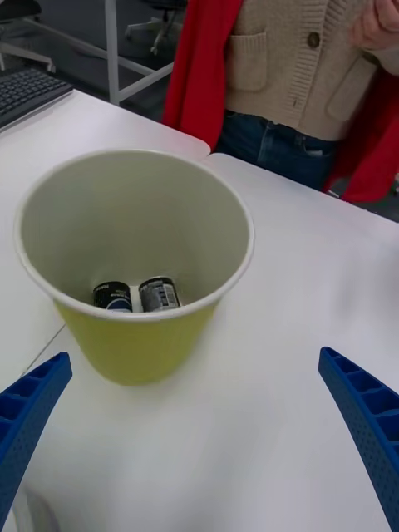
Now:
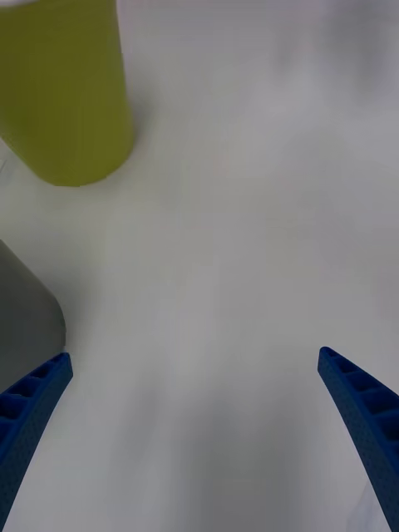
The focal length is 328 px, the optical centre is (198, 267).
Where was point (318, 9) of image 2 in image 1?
[381, 259]
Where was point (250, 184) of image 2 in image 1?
[301, 442]
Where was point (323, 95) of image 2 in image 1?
[382, 352]
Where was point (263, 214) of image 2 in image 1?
[310, 488]
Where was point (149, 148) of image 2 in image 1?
[206, 363]
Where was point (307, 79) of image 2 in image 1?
[367, 329]
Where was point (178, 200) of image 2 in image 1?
[224, 440]
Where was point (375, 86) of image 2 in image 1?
out of view
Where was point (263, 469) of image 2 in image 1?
out of view
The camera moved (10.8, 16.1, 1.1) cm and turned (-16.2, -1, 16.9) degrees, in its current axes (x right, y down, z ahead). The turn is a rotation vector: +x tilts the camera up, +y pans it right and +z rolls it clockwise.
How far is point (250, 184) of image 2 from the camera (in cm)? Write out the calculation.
In image 1: (301, 442)
Lens distortion: small
Corrected for the turn = (301, 442) rotated by (16.2, 1, -16.9) degrees = (328, 304)
Shift in y = 304 - 184 = 120 px
Pixels from centre = 304 - 267 = 37 px
Depth = (focal length * move down - pixels from centre * move ahead) / shift = (328 * 16.1 - 37 * 1.1) / 120 = (5280.8 - 40.7) / 120 = 5240.1 / 120 = 43.7 cm
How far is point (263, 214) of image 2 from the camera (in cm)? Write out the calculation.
In image 1: (310, 488)
Lens distortion: small
Corrected for the turn = (310, 488) rotated by (16.2, 1, -16.9) degrees = (343, 338)
Shift in y = 338 - 214 = 124 px
Pixels from centre = 338 - 267 = 71 px
Depth = (focal length * move down - pixels from centre * move ahead) / shift = (328 * 16.1 - 71 * 1.1) / 124 = (5280.8 - 78.1) / 124 = 5202.7 / 124 = 42.0 cm
